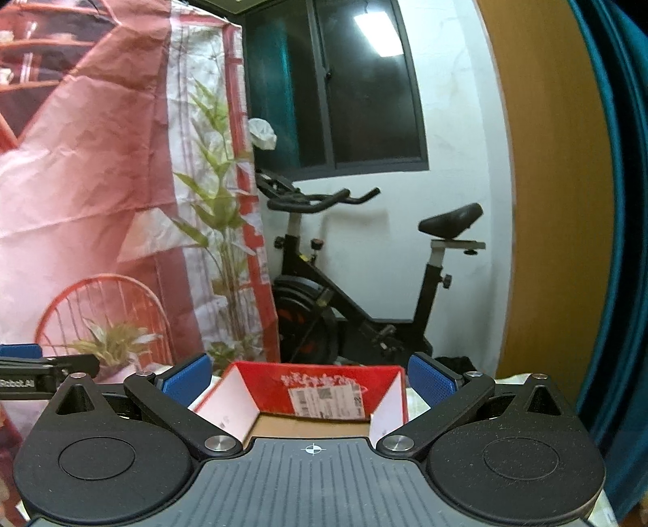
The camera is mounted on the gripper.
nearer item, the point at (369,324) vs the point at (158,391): the point at (158,391)
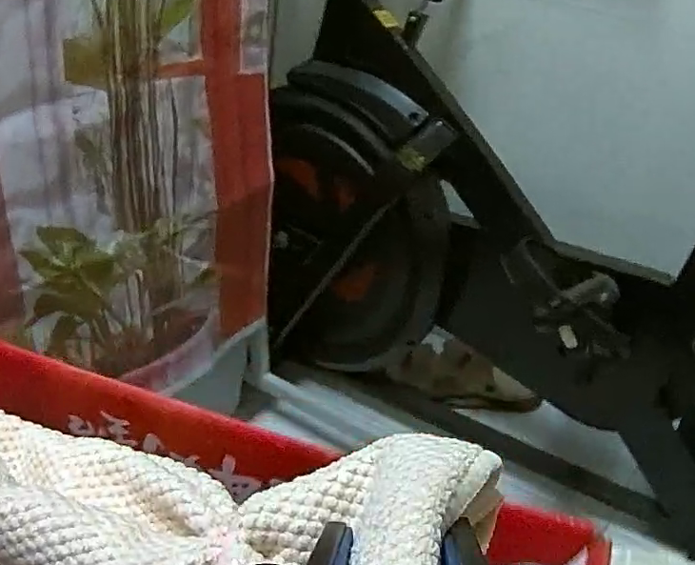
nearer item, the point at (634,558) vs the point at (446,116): the point at (634,558)
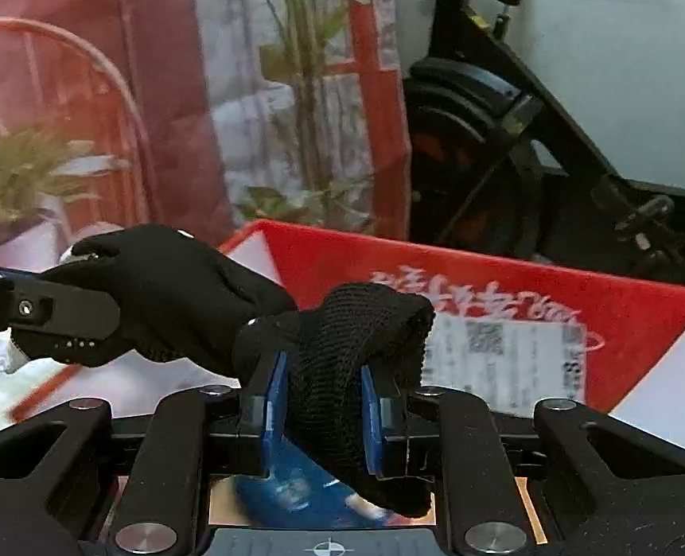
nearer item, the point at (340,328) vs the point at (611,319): the point at (340,328)
